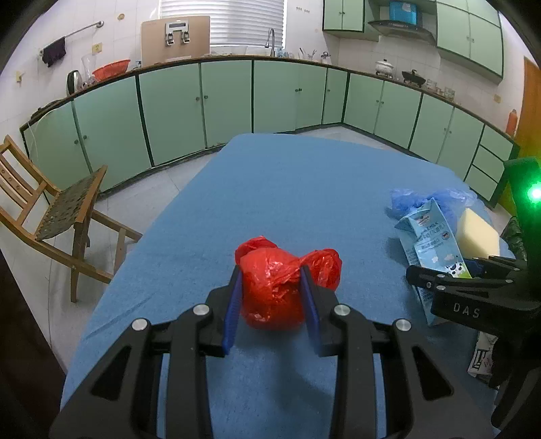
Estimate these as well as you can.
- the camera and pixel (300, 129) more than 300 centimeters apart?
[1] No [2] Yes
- 1
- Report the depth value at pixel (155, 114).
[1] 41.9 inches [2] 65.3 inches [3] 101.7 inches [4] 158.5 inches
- 1
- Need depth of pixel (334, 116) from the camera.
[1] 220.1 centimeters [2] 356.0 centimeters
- 1
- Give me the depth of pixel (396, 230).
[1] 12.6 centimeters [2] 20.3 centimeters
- 2
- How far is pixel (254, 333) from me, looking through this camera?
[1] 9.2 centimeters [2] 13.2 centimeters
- 2
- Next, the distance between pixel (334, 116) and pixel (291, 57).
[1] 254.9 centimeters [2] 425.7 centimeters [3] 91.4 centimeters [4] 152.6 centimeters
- 3
